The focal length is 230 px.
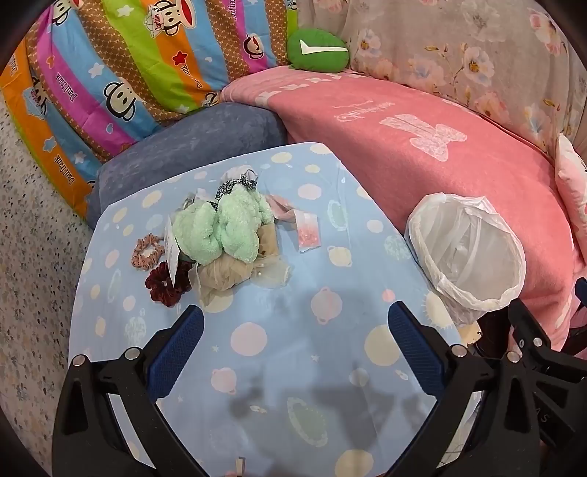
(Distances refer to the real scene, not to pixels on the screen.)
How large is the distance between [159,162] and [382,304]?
0.701 m

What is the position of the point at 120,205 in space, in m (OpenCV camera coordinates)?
(-0.478, -0.089, 0.481)

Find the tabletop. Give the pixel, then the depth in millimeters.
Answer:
(278, 352), 252 millimeters

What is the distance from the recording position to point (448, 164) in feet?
1.338

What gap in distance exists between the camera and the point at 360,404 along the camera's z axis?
0.201m

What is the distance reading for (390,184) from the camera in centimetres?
52.0

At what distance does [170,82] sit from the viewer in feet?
2.157

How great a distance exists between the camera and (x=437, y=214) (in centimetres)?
38.6

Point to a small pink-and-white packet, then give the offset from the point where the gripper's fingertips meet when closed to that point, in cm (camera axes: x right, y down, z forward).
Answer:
[306,232], offset (1.9, -4.3, 20.0)

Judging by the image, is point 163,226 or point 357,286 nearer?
point 357,286

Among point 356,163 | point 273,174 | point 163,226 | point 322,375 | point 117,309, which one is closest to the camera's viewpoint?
point 322,375

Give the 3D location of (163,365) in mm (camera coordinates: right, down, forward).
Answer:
(-49, 48, 65)

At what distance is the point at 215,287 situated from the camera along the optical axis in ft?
0.936

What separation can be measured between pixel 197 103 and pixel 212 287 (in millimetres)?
950

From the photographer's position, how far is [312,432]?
0.605ft

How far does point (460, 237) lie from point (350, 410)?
0.422 meters

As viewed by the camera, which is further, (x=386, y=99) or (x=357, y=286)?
(x=386, y=99)

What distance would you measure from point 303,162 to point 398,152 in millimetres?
226

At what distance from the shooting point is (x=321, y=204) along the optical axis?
0.404 meters
